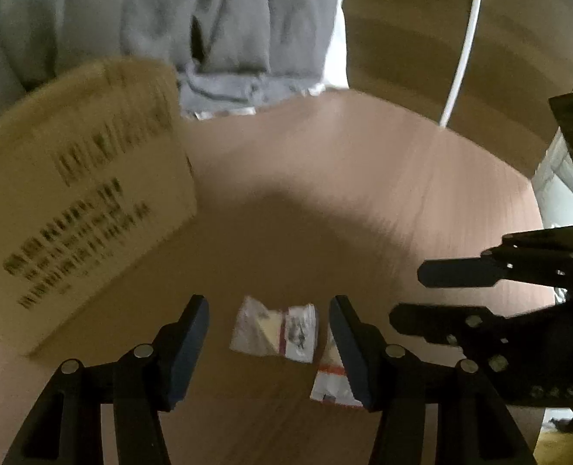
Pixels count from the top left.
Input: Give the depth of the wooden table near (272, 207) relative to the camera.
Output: 266 mm, roughly.
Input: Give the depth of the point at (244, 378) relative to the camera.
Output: 160 mm, roughly.
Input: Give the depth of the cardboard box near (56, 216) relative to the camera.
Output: 117 mm, roughly.
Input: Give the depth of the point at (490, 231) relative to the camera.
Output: 274 mm, roughly.
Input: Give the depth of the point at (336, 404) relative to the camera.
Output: 151 mm, roughly.
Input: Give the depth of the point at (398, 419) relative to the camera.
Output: 47 mm, roughly.
